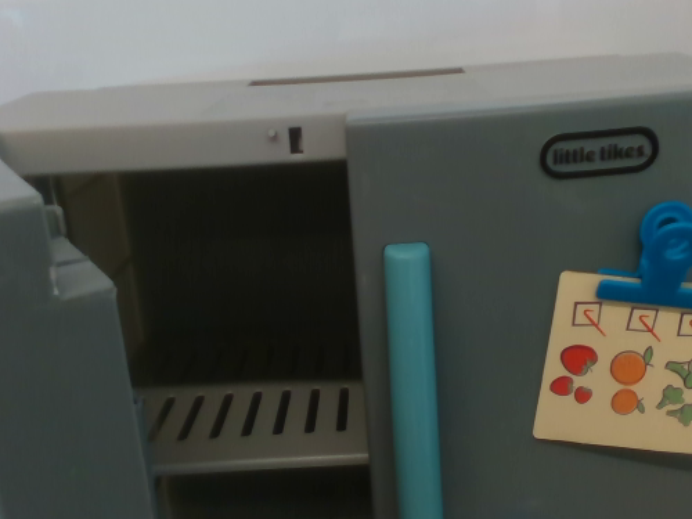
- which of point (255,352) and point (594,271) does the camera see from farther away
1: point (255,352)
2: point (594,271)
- 1
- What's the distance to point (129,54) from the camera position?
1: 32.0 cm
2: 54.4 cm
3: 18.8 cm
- 2
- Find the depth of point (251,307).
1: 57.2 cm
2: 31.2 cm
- 1
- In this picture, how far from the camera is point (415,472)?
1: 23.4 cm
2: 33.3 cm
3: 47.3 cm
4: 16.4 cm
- 2
